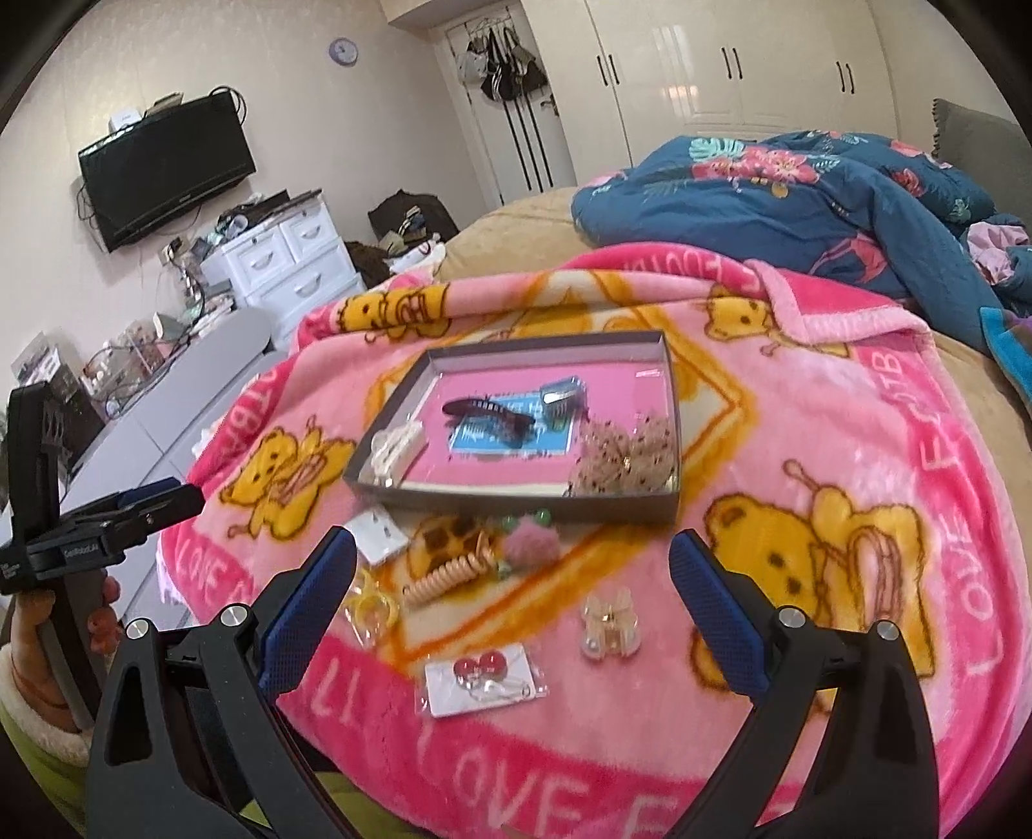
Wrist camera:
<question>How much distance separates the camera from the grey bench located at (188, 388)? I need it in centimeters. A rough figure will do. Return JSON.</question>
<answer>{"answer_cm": 94}</answer>
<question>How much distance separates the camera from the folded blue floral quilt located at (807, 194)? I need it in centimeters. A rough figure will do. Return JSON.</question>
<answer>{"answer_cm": 39}</answer>
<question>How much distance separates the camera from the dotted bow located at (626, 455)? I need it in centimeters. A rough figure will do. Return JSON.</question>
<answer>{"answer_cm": 32}</answer>
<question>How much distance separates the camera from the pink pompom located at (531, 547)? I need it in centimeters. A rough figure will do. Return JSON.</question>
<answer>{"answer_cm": 27}</answer>
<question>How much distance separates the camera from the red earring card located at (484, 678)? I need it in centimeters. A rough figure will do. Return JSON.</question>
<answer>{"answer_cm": 22}</answer>
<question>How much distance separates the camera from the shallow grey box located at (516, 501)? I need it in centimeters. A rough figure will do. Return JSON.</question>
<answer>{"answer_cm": 30}</answer>
